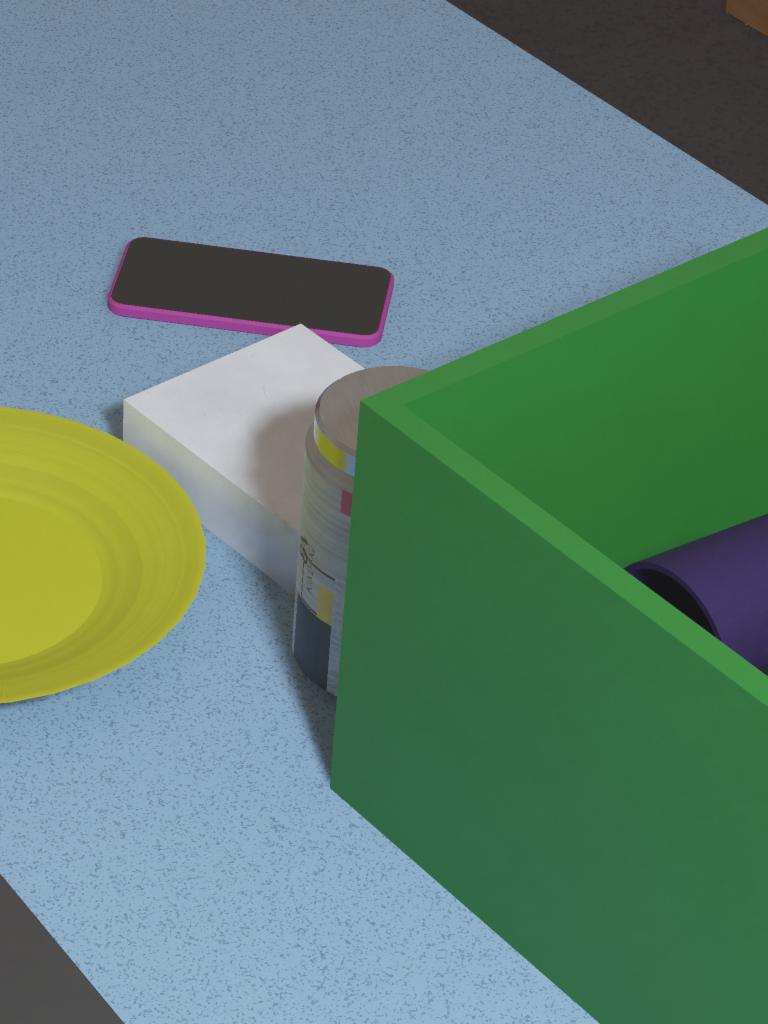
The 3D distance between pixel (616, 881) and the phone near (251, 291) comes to 0.57m.
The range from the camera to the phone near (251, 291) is 1.76m.
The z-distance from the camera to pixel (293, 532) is 1.54m.
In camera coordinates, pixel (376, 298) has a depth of 1.76m.
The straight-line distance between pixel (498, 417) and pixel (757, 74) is 2.56m.
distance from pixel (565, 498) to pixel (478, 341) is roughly 0.33m
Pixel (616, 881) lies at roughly 1.29m from the camera.
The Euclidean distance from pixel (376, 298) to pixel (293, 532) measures 0.27m.
